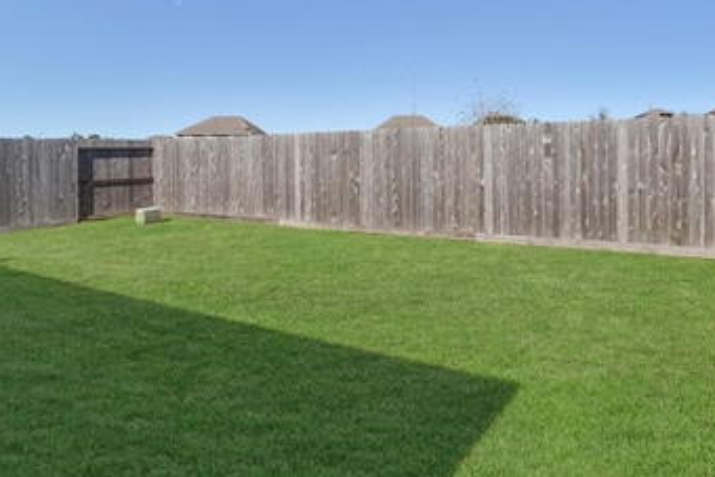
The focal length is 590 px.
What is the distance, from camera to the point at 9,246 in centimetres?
956

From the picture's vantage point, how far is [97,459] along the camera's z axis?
2.69 m

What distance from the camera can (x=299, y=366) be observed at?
3.72 meters

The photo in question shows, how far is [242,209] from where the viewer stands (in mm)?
12162

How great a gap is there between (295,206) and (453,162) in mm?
3444

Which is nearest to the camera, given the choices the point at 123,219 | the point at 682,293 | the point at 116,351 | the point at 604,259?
the point at 116,351

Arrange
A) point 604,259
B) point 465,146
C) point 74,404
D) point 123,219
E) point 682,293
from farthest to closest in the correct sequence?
point 123,219, point 465,146, point 604,259, point 682,293, point 74,404

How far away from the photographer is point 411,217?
32.2 feet

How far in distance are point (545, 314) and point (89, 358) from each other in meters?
3.32

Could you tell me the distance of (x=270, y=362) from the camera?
12.6 ft

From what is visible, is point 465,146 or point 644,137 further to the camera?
point 465,146

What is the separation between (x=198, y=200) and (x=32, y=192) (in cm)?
308

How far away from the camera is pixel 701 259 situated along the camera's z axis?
6.96 meters

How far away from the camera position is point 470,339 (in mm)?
4178

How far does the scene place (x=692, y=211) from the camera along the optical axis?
7.04m

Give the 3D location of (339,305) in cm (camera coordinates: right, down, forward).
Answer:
(-13, 55, 523)

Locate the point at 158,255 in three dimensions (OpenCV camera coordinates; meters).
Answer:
(-2.64, 0.17, 8.26)

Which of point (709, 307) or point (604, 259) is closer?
point (709, 307)

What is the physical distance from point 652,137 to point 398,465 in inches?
250

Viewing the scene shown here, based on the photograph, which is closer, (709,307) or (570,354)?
(570,354)

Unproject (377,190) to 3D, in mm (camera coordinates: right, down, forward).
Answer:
(378, -881, 10166)

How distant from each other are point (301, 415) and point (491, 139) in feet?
21.7

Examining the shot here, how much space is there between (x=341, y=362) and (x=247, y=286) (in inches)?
101
